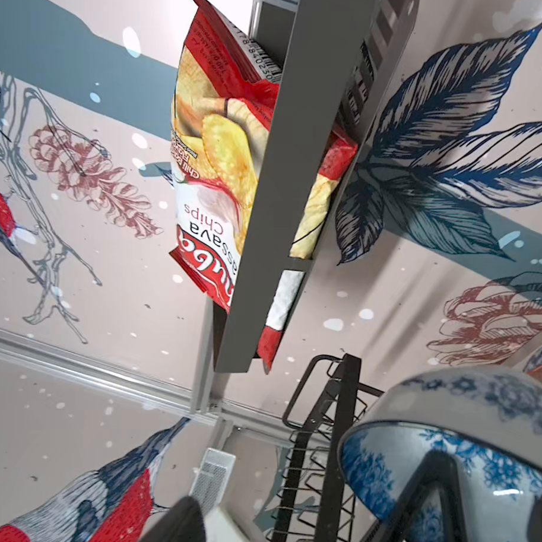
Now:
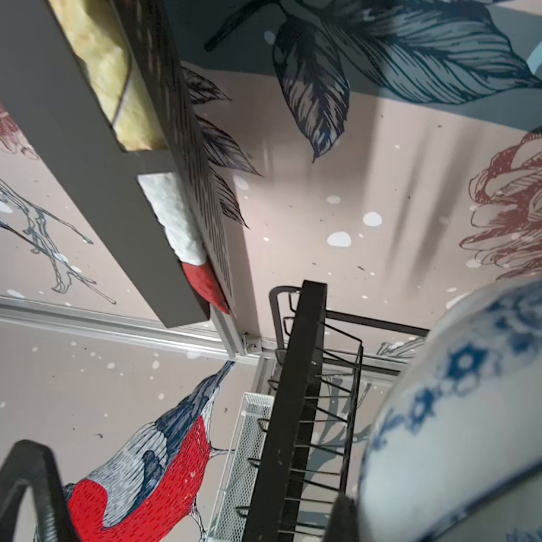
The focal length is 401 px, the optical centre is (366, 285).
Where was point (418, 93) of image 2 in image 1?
[428, 241]
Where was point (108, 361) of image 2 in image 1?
[58, 401]
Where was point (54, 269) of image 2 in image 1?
[40, 300]
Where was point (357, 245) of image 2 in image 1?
[347, 331]
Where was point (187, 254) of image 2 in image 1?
[276, 322]
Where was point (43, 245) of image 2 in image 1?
[45, 277]
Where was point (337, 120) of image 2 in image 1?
[367, 243]
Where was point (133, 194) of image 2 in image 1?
[273, 279]
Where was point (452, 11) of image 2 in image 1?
[461, 204]
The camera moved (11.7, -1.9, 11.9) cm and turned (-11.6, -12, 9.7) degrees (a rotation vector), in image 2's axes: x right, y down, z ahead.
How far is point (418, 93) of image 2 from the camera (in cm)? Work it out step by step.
In image 1: (428, 241)
Lens distortion: small, but non-square pixels can throw off triangulation
Estimated depth ≈ 33.6 cm
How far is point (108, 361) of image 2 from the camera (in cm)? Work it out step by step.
In image 1: (58, 401)
Lens distortion: small, but non-square pixels can throw off triangulation
Estimated depth ≈ 77.1 cm
